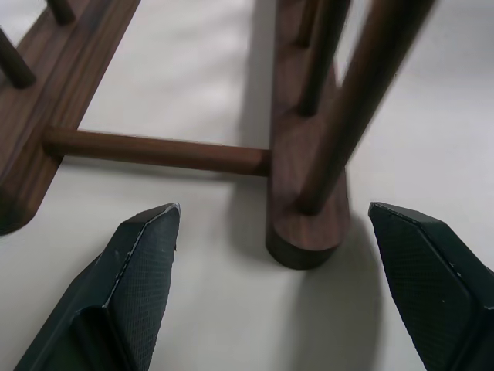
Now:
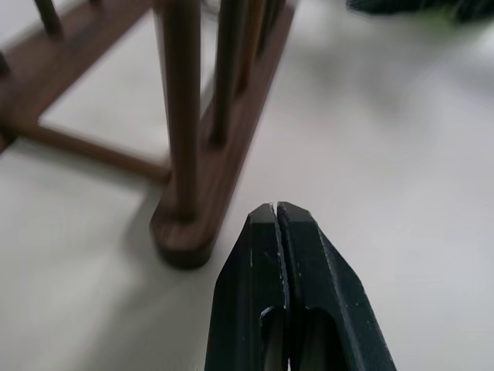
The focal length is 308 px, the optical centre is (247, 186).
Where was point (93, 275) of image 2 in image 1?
hidden
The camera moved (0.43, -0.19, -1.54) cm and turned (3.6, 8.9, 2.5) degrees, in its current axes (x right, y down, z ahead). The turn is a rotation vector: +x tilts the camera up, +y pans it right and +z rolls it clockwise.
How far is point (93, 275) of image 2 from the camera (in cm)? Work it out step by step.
In image 1: hidden, so can't triangulate
Estimated depth ~ 10.7 cm
